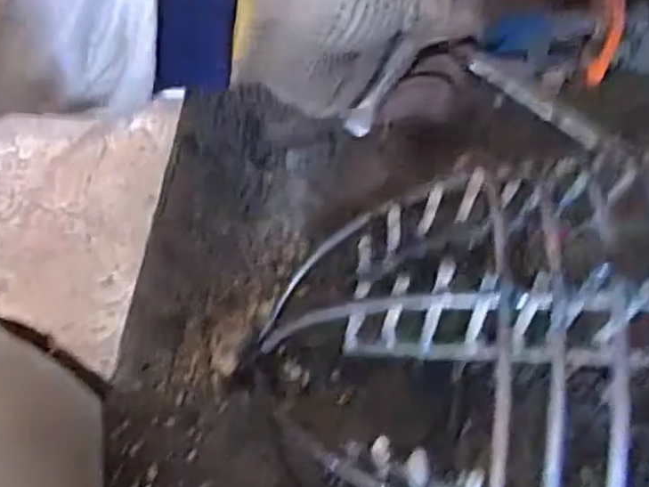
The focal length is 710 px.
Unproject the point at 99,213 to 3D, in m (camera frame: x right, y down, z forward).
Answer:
(-0.469, -0.063, 1.506)

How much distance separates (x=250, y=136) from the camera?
443 millimetres

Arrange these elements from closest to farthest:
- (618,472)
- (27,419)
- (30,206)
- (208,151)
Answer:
(618,472) → (27,419) → (208,151) → (30,206)

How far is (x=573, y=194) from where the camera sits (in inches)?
13.25

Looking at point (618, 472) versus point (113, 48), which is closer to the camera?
point (618, 472)

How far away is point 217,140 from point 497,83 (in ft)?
0.56

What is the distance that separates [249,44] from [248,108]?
108 mm

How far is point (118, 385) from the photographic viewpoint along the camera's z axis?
0.37m

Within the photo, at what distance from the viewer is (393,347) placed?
0.33 meters

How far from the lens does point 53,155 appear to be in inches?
61.60

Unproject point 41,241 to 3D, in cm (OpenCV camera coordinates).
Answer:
(-57.6, -0.3, 147.7)

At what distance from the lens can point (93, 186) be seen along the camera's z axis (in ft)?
5.02

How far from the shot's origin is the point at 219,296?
39.2 centimetres

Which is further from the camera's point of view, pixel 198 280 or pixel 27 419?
pixel 198 280

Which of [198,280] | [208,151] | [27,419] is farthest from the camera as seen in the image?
[208,151]

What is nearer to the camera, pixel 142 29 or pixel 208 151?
pixel 142 29

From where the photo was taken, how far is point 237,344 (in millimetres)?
382

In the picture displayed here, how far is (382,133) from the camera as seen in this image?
429mm

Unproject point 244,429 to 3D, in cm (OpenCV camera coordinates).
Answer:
(-4.1, 9.5, 36.3)

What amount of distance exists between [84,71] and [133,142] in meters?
1.29

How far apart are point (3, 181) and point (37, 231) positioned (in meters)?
0.16

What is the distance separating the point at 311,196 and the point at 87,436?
178mm

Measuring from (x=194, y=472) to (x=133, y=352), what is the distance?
71 millimetres
